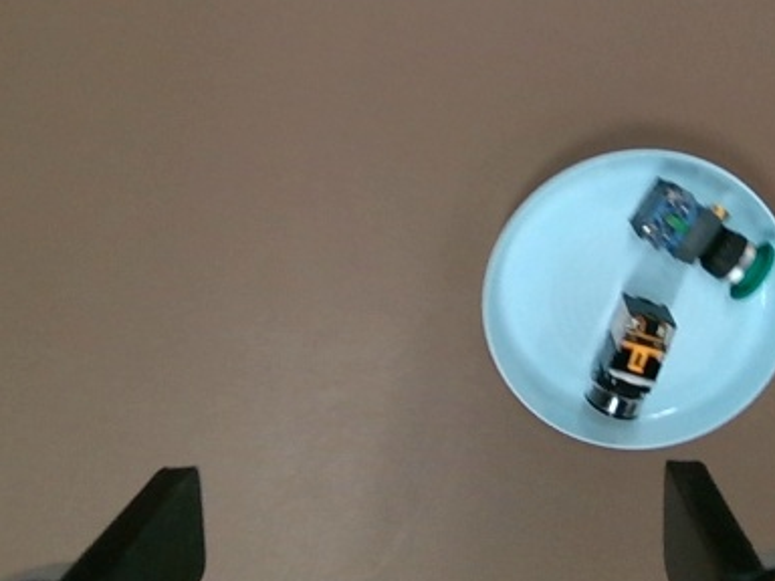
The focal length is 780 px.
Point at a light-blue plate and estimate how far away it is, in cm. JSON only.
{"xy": [564, 261], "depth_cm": 46.8}
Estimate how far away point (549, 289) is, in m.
0.47
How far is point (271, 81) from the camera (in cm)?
45.2
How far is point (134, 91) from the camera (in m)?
0.45
